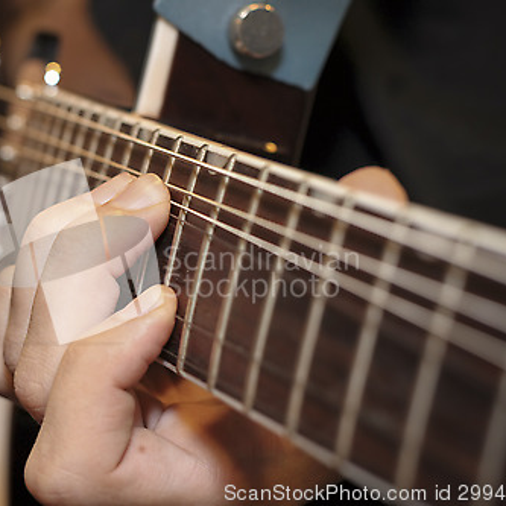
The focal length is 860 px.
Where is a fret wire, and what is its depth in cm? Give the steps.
Location: (430, 371)
Endpoints: (403, 487), (464, 243)
Size in the image = sqrt((464 - 403)^2 + (487 - 243)^2) = 252 px
True size ≈ 4.6 cm
Distance from the camera = focal length * true size / size in the image = 860 * 4.6 / 252 = 15.7 cm
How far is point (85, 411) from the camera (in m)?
0.208
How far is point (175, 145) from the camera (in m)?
0.210
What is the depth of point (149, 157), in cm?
21.9
